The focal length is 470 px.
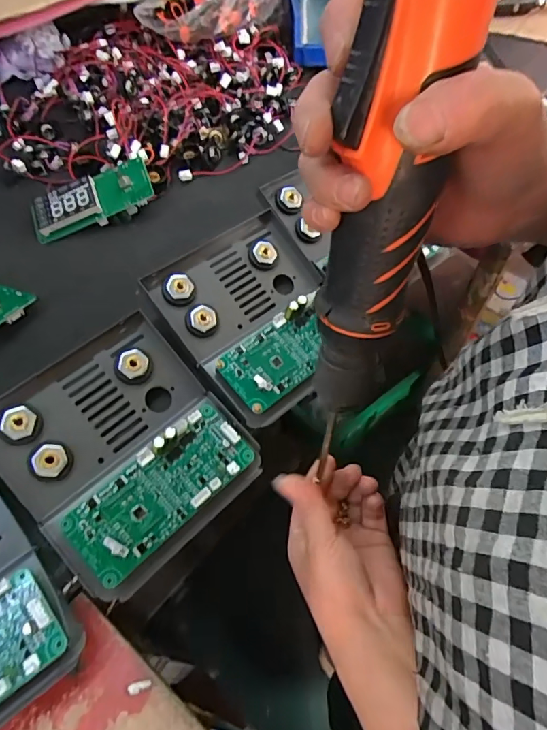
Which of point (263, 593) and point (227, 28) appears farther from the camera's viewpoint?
point (263, 593)

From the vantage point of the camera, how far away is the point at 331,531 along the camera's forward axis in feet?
0.960

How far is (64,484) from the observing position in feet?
1.158

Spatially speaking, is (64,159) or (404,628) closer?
(404,628)

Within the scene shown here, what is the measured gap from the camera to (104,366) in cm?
38.6

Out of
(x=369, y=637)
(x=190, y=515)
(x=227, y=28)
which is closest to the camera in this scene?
(x=369, y=637)

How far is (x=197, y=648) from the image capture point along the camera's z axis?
2.986 feet

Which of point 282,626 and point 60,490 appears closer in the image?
point 60,490

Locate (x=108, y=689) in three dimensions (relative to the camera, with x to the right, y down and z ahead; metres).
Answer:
(-0.109, 0.214, 0.311)

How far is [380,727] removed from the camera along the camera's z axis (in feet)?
0.772

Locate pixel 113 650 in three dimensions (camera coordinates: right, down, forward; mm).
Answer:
(-109, 196, 323)

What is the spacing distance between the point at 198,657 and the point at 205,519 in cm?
70.6

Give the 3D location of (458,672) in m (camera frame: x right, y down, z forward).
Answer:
(0.062, 0.102, 0.157)

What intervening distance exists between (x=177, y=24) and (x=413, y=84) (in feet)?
2.149

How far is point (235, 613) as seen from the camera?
97.3 centimetres

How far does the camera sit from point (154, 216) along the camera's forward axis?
0.543 metres

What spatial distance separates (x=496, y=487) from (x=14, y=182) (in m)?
0.641

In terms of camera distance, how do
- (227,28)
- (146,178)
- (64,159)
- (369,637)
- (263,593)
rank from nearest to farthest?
(369,637) < (146,178) < (64,159) < (227,28) < (263,593)

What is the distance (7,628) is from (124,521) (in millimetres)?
91

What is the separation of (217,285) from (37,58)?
562 mm

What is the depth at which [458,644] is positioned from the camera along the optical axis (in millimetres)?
159

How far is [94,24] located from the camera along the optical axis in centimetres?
73.9

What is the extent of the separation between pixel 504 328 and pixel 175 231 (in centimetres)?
43.3
